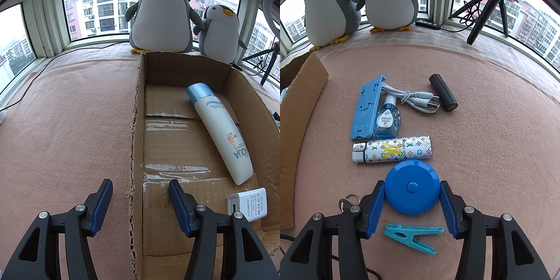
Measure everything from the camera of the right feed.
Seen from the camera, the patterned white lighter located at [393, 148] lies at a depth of 12.6 centimetres.
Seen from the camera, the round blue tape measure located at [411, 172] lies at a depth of 11.1 centimetres.
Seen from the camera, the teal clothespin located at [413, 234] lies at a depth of 9.8 centimetres.
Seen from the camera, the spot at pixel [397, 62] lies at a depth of 18.7 centimetres.
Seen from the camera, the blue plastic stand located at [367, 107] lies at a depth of 13.5 centimetres.
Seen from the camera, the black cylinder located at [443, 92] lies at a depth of 14.8 centimetres.
